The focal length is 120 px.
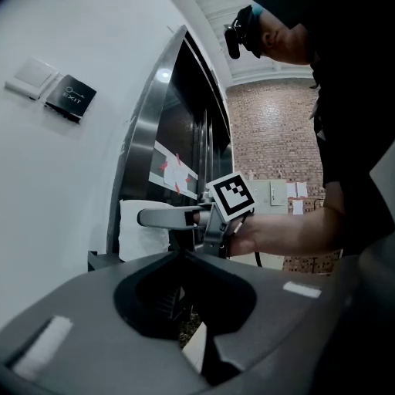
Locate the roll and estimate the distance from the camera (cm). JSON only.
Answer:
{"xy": [140, 231], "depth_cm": 16.1}

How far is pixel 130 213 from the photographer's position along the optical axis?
16.3cm

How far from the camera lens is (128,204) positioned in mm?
165

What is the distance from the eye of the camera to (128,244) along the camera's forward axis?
0.155m

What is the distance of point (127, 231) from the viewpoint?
0.159 meters
